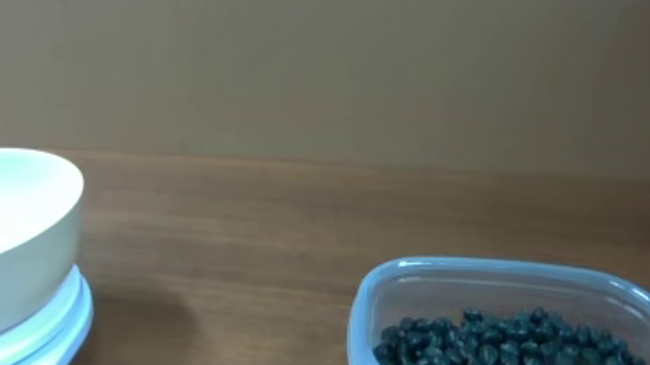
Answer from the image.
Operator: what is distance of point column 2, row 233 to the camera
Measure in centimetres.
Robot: ~39.9 cm
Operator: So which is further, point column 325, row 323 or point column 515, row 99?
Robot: point column 515, row 99
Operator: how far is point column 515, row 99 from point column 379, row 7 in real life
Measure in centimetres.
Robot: ~16.7 cm
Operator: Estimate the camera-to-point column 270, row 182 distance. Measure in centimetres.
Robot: ~59.9 cm
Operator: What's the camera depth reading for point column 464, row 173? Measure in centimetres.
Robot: ~62.7 cm
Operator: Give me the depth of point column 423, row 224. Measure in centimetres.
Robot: ~52.9 cm
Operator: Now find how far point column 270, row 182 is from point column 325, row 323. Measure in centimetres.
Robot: ~22.7 cm
